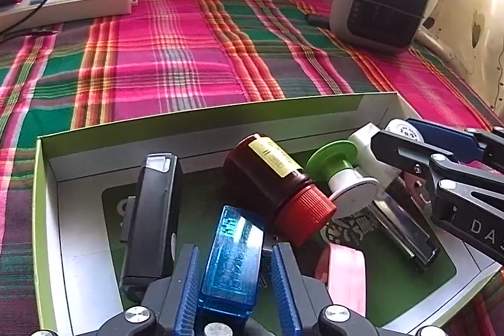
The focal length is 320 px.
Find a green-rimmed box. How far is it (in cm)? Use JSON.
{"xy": [84, 170], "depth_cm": 16.2}
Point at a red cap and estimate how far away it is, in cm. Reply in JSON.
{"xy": [310, 210], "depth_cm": 14.2}
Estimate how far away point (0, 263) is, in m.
0.126
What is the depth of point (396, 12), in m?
0.307
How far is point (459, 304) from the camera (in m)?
0.113
